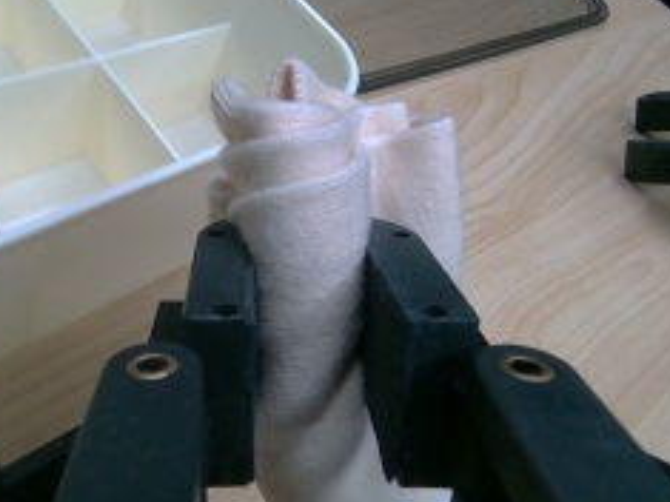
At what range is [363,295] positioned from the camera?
9.5cm

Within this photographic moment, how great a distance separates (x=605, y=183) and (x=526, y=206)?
0.225 ft

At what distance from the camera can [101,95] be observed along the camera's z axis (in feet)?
0.65

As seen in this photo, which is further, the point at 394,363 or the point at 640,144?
the point at 640,144

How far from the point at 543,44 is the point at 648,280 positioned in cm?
17.8

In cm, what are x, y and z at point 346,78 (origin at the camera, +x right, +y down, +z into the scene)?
(0.3, -5.3, 19.3)

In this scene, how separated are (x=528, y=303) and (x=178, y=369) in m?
0.24

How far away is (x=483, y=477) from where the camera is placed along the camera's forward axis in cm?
7.2

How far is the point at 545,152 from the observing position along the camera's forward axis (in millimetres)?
355

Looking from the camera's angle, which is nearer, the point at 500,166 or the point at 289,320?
the point at 289,320

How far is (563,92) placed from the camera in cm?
39.8

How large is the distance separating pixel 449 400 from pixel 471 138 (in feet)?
0.89

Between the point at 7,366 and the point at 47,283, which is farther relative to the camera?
the point at 7,366

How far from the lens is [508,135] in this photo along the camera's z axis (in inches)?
13.75

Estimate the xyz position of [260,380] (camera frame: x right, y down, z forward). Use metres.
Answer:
(-0.011, 0.019, 0.092)

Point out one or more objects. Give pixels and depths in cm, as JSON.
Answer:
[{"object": "rolled pale peach cloth", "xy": [343, 192], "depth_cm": 8.9}]

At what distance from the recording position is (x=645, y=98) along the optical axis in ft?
1.28

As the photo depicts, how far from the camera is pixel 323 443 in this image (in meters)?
0.10
